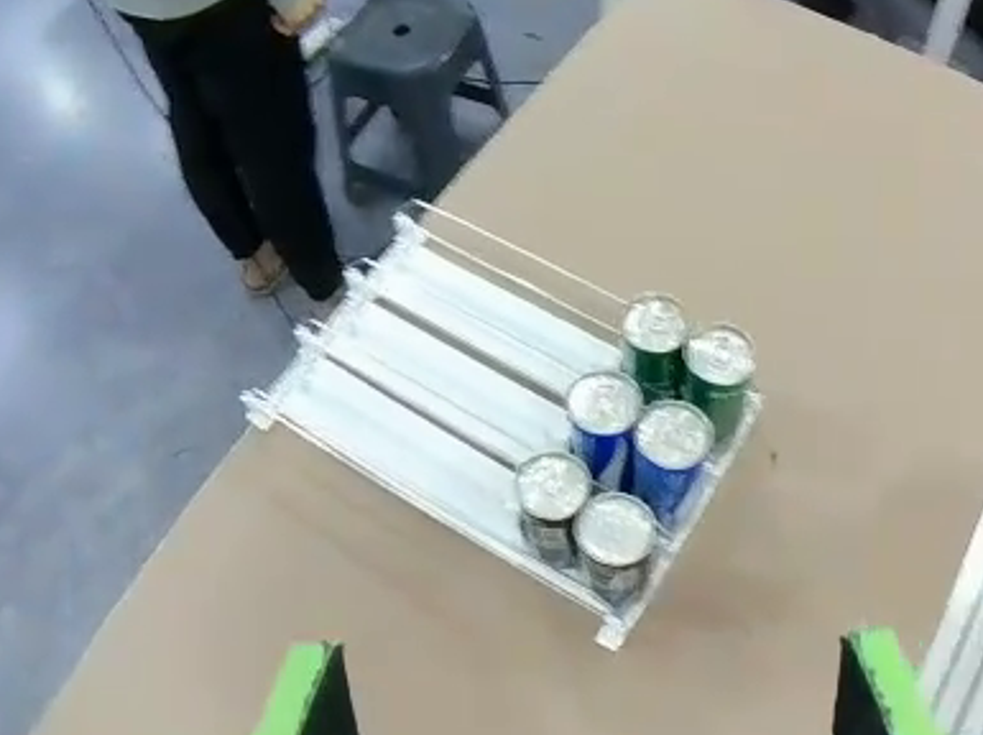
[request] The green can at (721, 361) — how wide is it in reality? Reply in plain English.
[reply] About 1.9 in.
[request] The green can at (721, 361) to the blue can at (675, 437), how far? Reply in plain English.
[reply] It comes to 2.7 in.
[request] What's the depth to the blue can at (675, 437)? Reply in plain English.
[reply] About 24.5 in.
